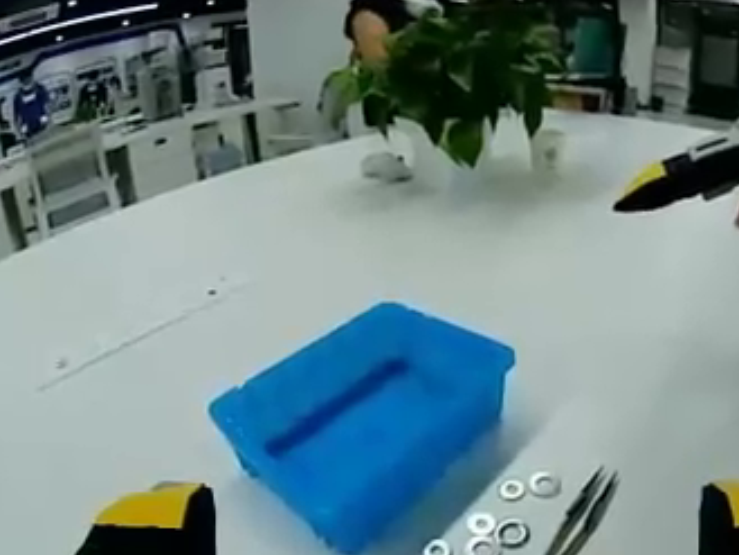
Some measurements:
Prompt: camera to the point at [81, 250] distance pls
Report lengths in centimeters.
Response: 74.8

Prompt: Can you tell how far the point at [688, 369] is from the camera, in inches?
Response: 12.3

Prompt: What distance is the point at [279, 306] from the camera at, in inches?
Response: 19.3

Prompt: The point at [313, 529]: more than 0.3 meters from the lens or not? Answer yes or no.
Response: no

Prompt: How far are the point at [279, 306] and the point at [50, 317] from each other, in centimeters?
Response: 33.7

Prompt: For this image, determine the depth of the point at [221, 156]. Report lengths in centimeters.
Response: 362.9

